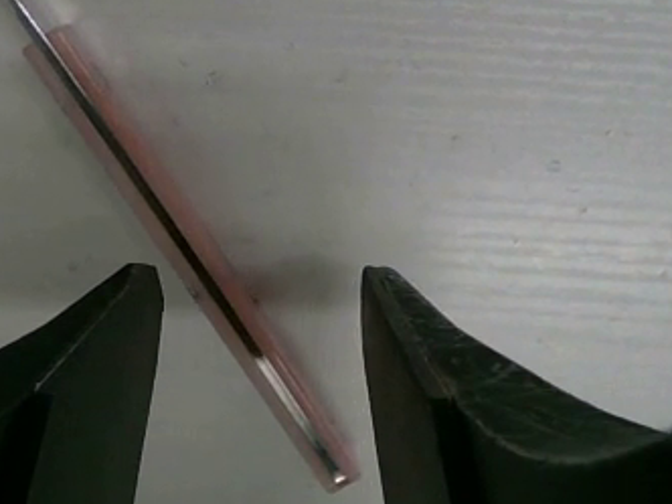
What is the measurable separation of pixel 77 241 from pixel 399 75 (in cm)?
7.5

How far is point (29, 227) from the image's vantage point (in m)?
0.164

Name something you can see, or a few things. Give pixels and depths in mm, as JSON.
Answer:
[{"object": "pink-handled fork", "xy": [140, 162], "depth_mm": 156}]

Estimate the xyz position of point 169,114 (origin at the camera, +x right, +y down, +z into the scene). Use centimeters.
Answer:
(-3.3, -2.8, 15.5)

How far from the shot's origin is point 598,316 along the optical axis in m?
0.175

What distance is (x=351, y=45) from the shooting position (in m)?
0.152

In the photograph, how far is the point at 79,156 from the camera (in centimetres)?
15.8

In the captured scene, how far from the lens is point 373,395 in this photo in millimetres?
130

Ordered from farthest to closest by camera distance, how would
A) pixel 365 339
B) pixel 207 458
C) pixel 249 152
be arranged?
pixel 207 458
pixel 249 152
pixel 365 339

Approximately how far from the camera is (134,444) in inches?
5.01

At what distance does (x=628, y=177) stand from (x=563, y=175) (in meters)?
0.013

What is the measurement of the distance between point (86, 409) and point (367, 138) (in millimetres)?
83

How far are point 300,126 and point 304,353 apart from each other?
0.051 metres

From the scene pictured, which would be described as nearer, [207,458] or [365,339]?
[365,339]

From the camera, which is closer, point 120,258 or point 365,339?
point 365,339

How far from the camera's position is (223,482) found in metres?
0.188

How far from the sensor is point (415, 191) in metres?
0.163

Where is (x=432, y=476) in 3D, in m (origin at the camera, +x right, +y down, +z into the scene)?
(0.009, 0.022, 0.080)
